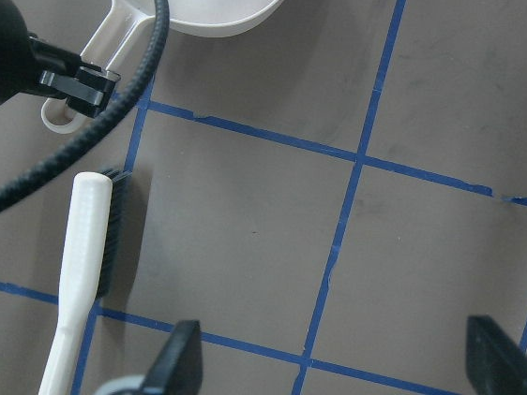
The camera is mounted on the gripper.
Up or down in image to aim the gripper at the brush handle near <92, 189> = up
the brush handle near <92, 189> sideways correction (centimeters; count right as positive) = -21.7
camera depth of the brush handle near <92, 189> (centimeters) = 42.5
